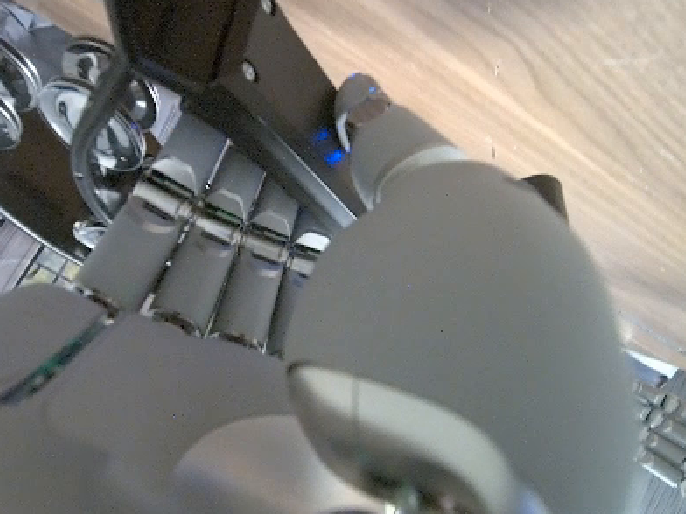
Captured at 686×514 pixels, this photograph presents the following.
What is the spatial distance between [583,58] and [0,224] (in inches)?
27.67

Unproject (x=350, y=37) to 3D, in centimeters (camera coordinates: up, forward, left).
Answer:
(13.5, 26.1, -0.3)

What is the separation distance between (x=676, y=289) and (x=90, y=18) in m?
0.73

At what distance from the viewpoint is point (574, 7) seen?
0.18 m

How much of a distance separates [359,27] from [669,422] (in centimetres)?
50.9

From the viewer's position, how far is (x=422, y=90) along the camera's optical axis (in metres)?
0.29

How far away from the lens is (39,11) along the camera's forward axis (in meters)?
0.50

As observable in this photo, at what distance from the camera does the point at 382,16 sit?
0.23 meters

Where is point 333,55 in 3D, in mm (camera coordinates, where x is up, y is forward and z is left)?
(139, 289, 9)

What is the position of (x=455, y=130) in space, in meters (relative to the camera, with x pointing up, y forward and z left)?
(0.094, 0.332, -0.086)

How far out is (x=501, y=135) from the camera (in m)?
0.31

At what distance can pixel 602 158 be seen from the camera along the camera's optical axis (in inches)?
11.30

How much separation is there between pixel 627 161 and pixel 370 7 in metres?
0.18

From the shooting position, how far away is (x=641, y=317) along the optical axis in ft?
2.24

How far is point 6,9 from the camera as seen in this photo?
0.51m

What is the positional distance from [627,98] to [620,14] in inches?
2.28

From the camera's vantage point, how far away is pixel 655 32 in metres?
0.18
